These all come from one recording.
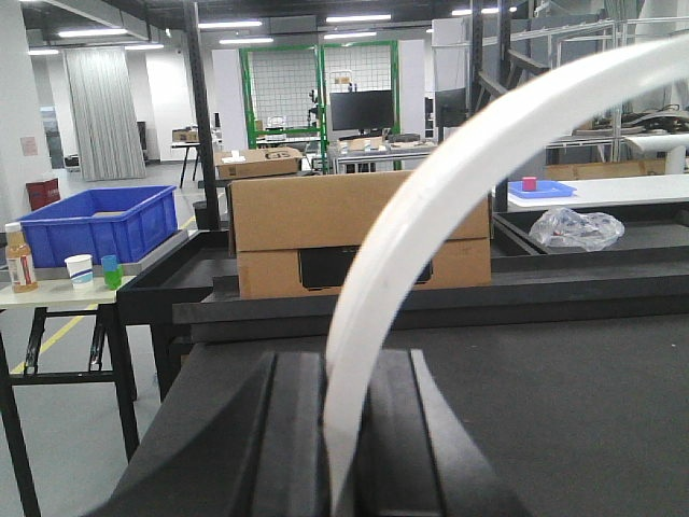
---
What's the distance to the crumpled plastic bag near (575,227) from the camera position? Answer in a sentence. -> The crumpled plastic bag near (575,227) is at a depth of 1705mm.
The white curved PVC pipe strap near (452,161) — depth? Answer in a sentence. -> Measured from the camera, the white curved PVC pipe strap near (452,161) is 79mm away.
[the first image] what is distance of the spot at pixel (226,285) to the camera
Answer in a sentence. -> The estimated depth of the spot at pixel (226,285) from the camera is 1221mm.
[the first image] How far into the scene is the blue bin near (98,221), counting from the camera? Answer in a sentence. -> The distance from the camera to the blue bin near (98,221) is 1508mm.
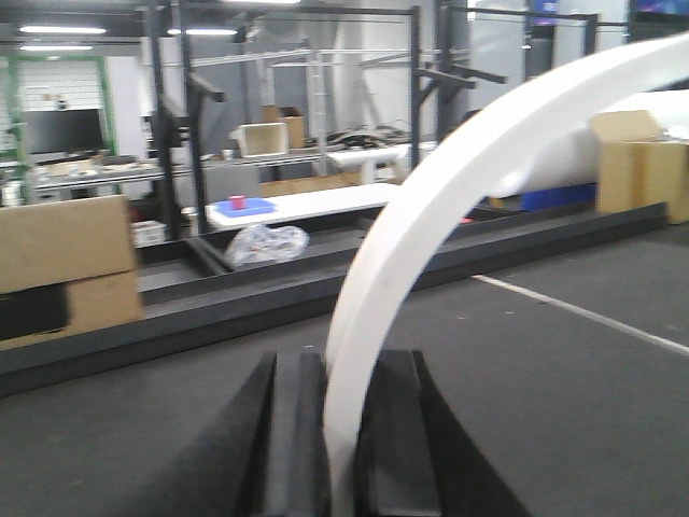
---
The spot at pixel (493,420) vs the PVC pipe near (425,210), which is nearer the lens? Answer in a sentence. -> Checking the spot at pixel (493,420) against the PVC pipe near (425,210), the one with less depth is the PVC pipe near (425,210).
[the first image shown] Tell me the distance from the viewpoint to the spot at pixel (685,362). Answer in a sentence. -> The range from the camera to the spot at pixel (685,362) is 810mm.
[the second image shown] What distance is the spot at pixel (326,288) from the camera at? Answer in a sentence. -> Measured from the camera, the spot at pixel (326,288) is 1028mm away.
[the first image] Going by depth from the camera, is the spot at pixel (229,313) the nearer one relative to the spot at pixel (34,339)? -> Yep
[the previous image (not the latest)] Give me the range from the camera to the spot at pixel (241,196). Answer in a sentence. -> The distance between the lens and the spot at pixel (241,196) is 948mm.
